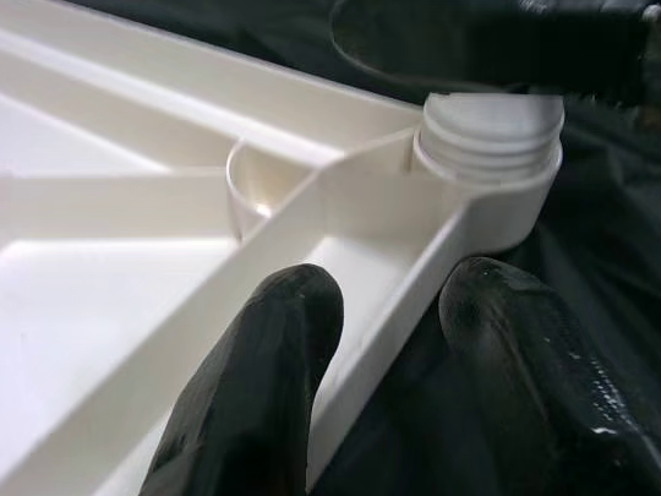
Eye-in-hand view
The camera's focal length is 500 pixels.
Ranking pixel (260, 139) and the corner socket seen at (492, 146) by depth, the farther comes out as pixel (260, 139).
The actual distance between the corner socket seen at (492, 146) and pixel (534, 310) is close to 8.0cm.
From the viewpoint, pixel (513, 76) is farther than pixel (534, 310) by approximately 4.1cm.
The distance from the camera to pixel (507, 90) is 11.7cm.
